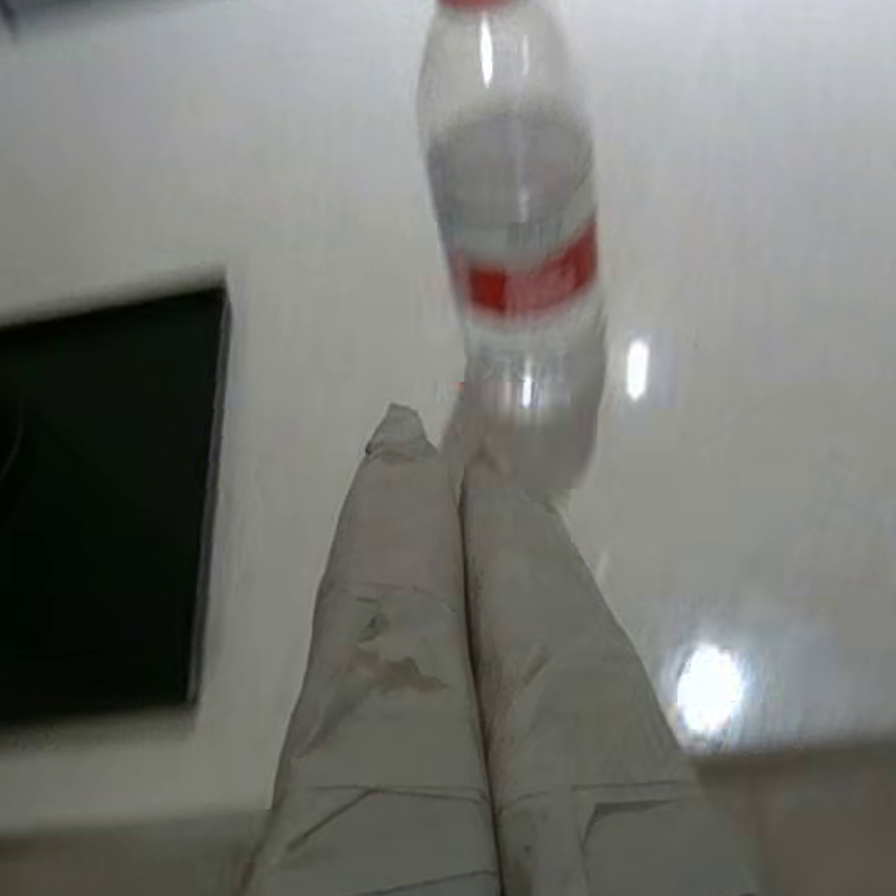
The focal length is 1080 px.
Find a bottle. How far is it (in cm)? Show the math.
Pixel: (501, 119)
Opposite edges: (427, 175), (590, 148)
Size in pixels = sqrt((590 - 427)^2 + (175 - 148)^2) = 165 px
Physical size: about 5.9 cm
Distance = focal length * physical size / size in pixels = 1080 * 5.9 / 165 = 38.6 cm
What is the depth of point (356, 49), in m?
0.656
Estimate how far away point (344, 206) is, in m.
0.583
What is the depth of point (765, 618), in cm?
40.4
